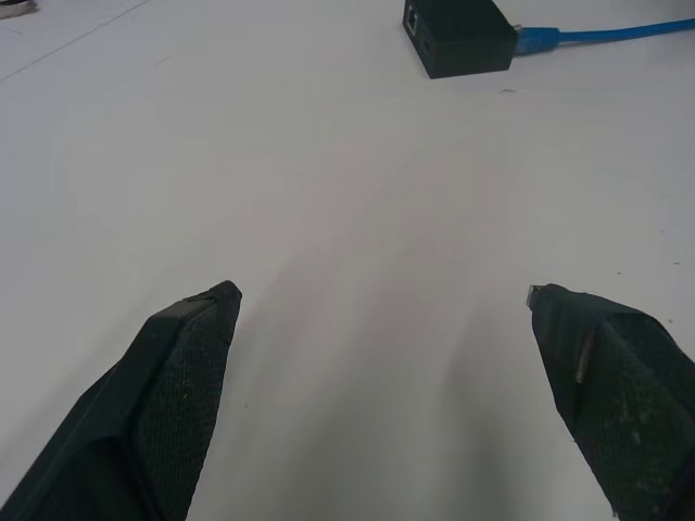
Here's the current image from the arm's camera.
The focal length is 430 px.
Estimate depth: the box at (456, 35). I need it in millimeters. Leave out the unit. 205
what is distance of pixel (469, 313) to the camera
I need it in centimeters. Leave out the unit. 13.7
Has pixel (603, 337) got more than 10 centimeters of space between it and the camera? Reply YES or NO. NO
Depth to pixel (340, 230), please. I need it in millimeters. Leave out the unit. 157
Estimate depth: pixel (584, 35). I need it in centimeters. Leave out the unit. 22.5
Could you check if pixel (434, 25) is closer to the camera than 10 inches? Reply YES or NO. YES
